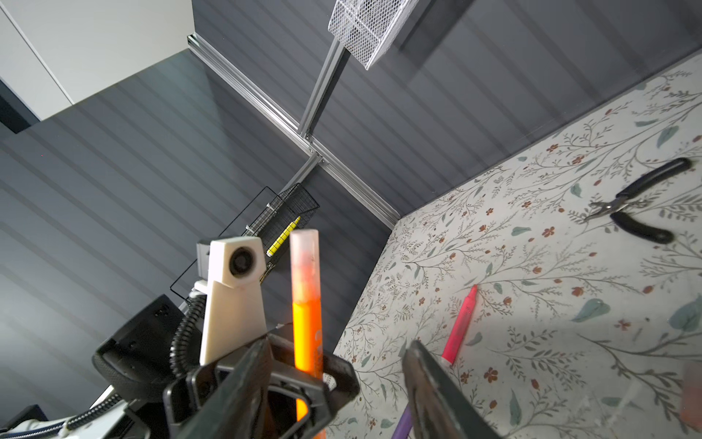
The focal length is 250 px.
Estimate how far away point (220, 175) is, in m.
0.75
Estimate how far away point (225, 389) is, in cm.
6.8
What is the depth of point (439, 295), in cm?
45.3
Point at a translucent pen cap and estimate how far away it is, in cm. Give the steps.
Position in the image: (304, 262)
Edges: (291, 266), (319, 265)
Apparent span = √((319 − 291)² + (266 − 265)²) = 28 px
Real span ≈ 1.5 cm
Depth = focal length × real span ÷ apparent span = 250 × 1.5 ÷ 28 = 13.4 cm
